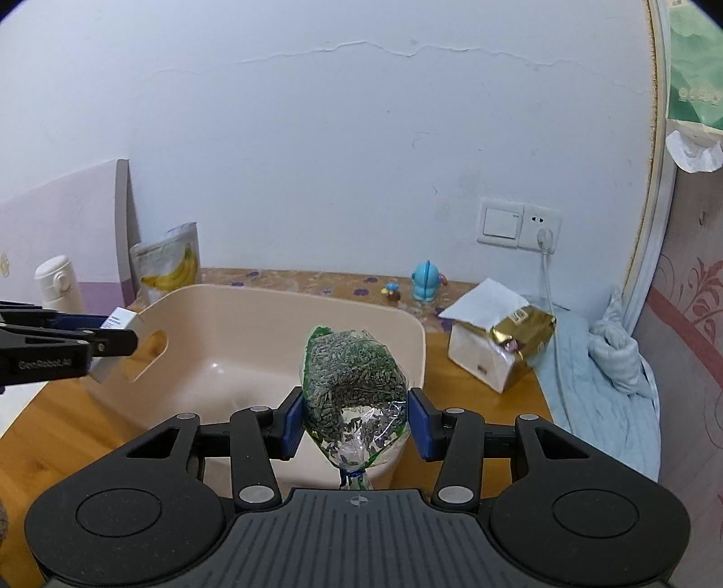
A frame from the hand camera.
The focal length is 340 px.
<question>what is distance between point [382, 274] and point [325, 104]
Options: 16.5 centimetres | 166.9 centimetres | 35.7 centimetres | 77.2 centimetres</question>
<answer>35.7 centimetres</answer>
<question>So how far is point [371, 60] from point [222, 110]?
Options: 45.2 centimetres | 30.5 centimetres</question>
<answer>30.5 centimetres</answer>
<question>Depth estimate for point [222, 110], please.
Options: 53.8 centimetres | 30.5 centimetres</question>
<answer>53.8 centimetres</answer>
